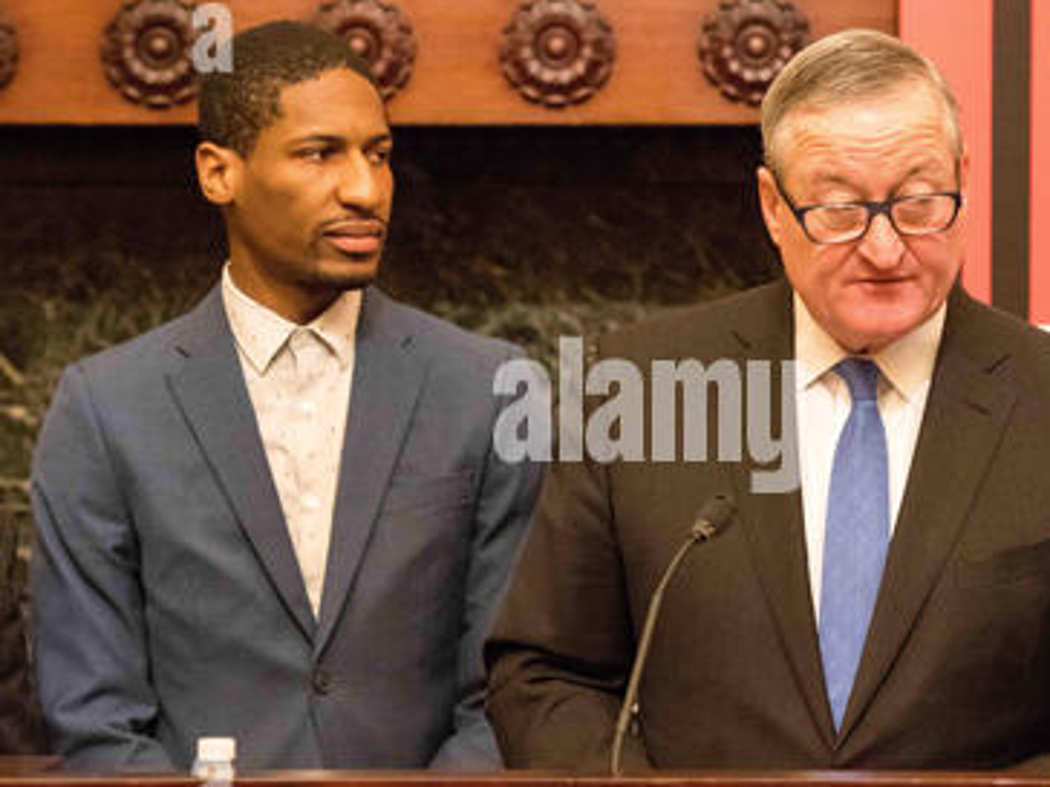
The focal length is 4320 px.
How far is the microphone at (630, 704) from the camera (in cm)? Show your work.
Edges: (728, 497), (610, 771)
True size across the line of sight: about 21.2 cm
Size in pixels = sqrt((728 - 610)^2 + (771 - 497)^2) = 298 px
Depth = focal length * true size / size in pixels = 4320 * 21.2 / 298 = 307.3 cm
